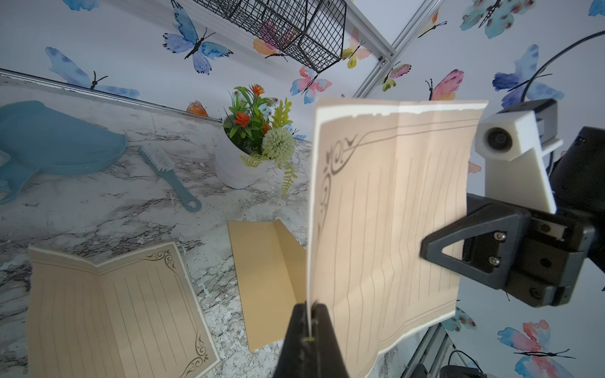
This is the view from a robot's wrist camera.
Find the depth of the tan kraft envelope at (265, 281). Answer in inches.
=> Roughly 16.2 in
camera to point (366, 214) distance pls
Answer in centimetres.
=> Roughly 12.4 cm
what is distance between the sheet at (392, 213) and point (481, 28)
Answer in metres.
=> Roughly 0.755 m
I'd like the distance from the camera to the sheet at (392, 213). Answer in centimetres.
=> Roughly 14.4 cm
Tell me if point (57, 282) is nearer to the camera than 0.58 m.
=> Yes
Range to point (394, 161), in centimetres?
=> Roughly 13.2 cm
